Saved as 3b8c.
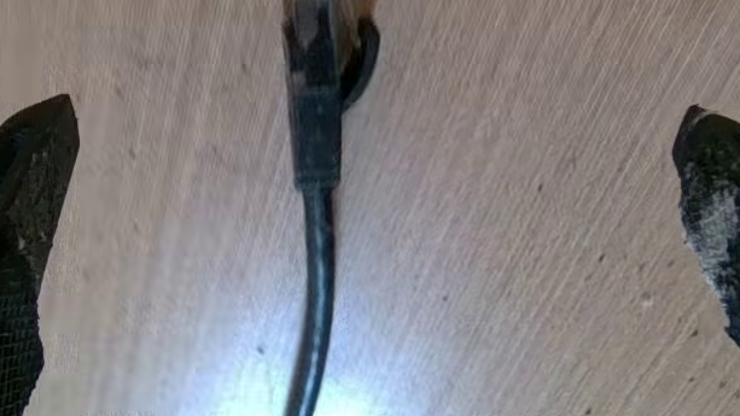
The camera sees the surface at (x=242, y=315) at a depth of 168 millimeters.
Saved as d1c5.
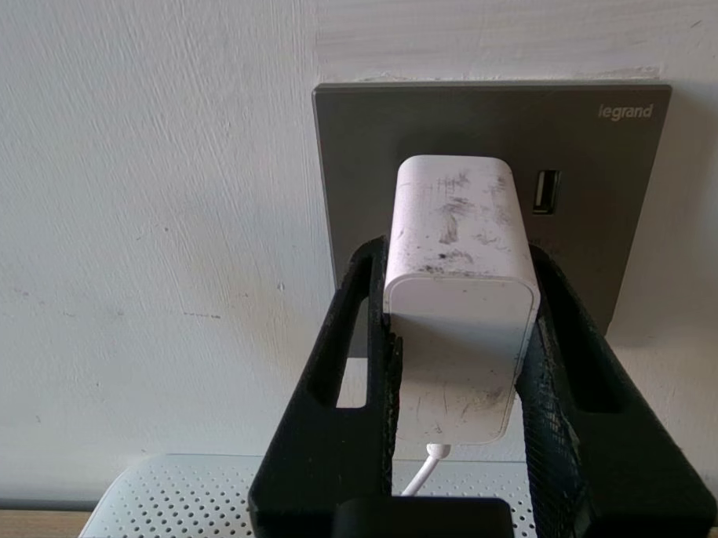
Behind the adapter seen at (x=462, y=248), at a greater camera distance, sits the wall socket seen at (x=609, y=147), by 27 millimeters.
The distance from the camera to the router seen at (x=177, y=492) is 209 millimeters.
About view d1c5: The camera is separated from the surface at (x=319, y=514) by 65 millimeters.
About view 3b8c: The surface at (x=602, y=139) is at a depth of 144 millimeters.
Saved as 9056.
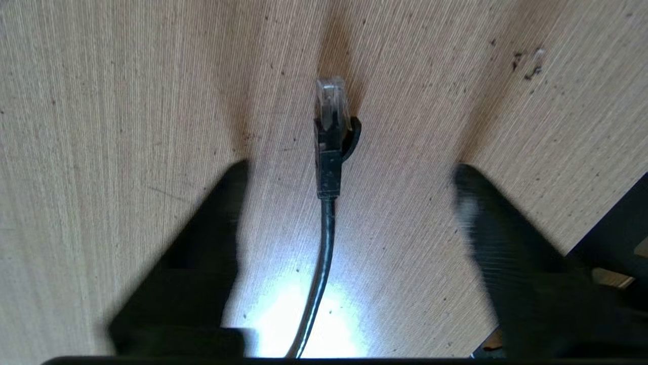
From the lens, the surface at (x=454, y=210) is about 135 millimeters away.
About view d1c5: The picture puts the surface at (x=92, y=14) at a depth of 139 millimeters.
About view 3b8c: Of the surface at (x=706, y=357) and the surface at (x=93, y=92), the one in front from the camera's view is the surface at (x=93, y=92).
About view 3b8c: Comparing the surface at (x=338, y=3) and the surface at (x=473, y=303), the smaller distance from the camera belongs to the surface at (x=338, y=3).
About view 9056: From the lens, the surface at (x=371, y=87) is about 109 millimeters away.
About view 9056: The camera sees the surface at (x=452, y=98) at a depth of 110 millimeters.
